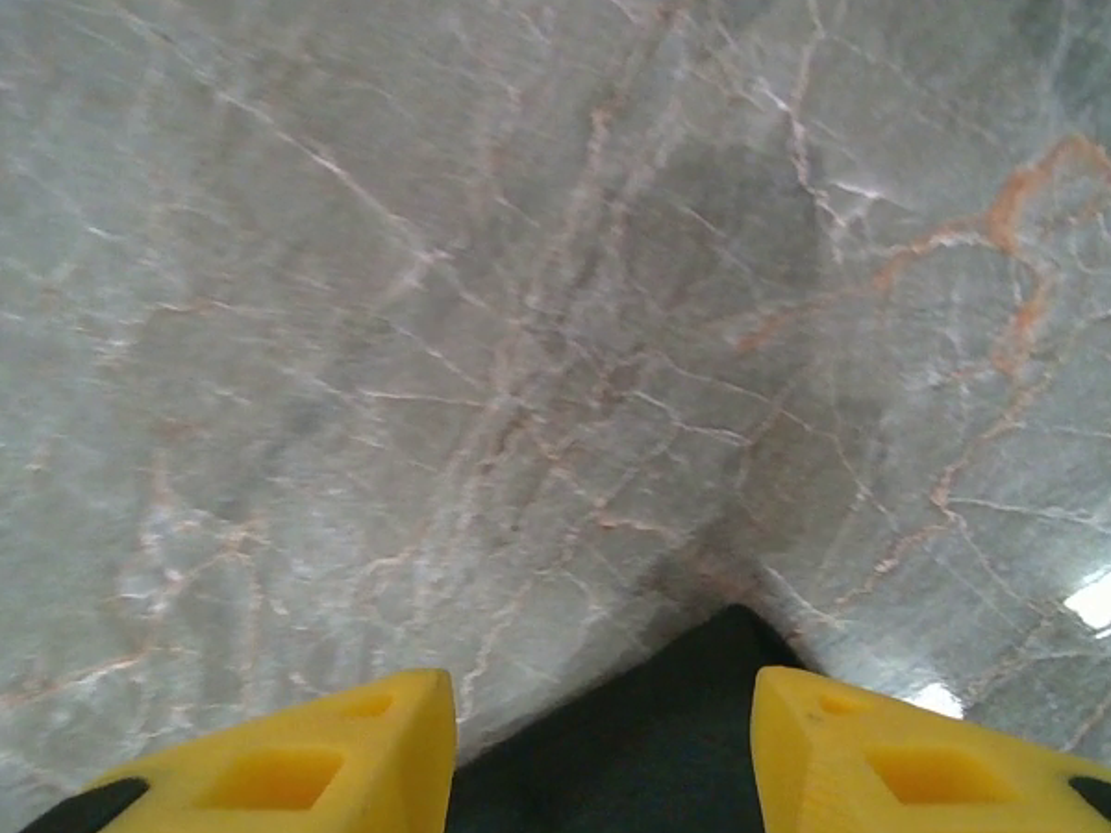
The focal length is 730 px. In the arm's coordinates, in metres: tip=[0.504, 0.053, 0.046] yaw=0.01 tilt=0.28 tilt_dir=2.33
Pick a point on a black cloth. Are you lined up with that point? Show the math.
Black cloth: at (632, 782)
Going straight down, the gripper lands at: (631, 613)
Gap right in the picture ≈ 0.002 m
Gap up in the picture ≈ -0.029 m
Picture right, in the arm's axes = (cos(yaw), sin(yaw)) = (cos(0.01), sin(0.01)) = (1.000, 0.010)
Picture up, in the arm's axes = (-sin(yaw), cos(yaw)) = (-0.010, 1.000)
Move = gap right × picture right + gap up × picture up = 0.002 × (1.000, 0.010) + (-0.029) × (-0.010, 1.000) = (0.002, -0.029) m
New position = tip + move = (0.504, 0.053) + (0.002, -0.029) = (0.506, 0.024) m
Length of the move = √(0.002² + (-0.029)²) = 0.029 m
Lined up (within 0.02 m)? 0.029 ≥ 0.02, so no
